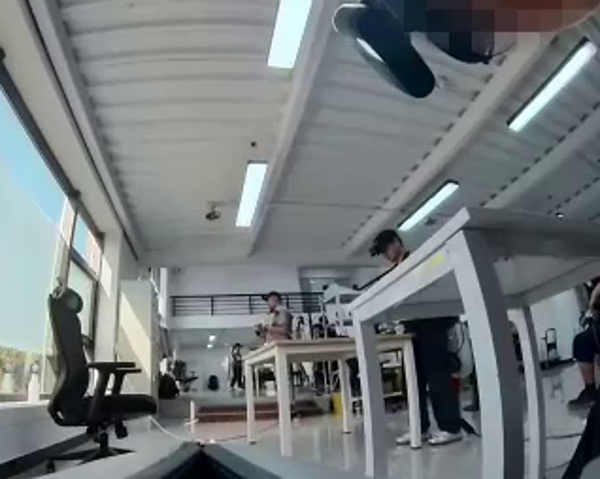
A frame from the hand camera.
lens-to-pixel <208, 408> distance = 3.28 metres
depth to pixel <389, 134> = 3.30 metres
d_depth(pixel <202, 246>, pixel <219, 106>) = 2.09 metres
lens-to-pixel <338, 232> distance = 5.16 metres
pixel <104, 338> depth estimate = 2.58 metres
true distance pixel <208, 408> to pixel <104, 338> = 1.74 metres
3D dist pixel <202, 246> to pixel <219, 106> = 2.64 metres
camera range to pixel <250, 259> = 4.91 metres
